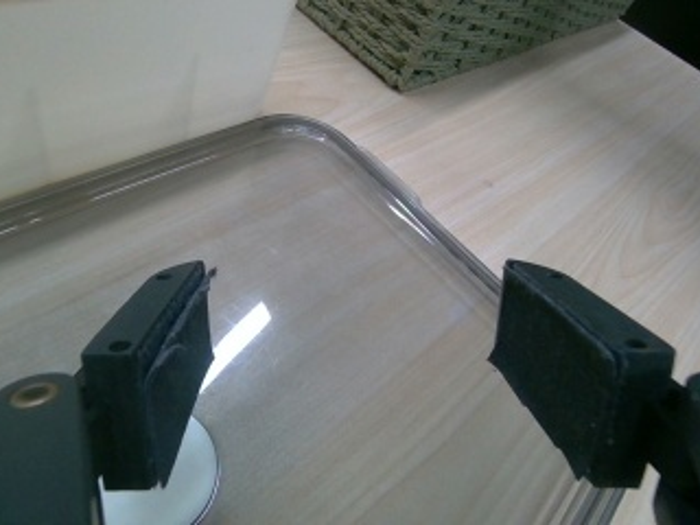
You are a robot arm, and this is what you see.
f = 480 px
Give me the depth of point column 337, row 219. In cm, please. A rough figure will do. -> I'd say 21 centimeters.
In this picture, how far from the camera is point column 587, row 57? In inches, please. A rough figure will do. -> 17 inches.
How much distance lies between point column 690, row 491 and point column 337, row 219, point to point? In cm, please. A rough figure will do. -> The distance is about 16 centimeters.
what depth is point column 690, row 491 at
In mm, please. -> Roughly 64 millimeters.
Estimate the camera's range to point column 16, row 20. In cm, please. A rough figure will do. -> 11 centimeters or so.
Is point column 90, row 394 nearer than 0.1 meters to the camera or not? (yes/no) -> Yes.
